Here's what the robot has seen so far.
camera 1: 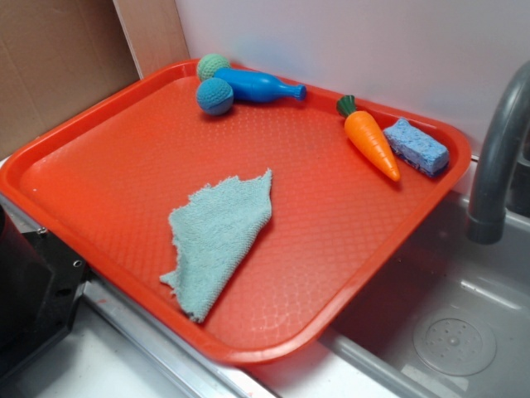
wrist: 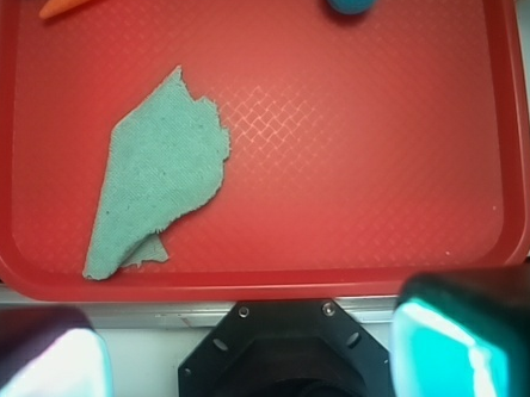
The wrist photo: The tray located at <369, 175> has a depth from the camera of 30 cm.
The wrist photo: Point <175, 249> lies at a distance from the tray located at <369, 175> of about 16 cm.
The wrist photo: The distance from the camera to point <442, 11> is 31 cm.
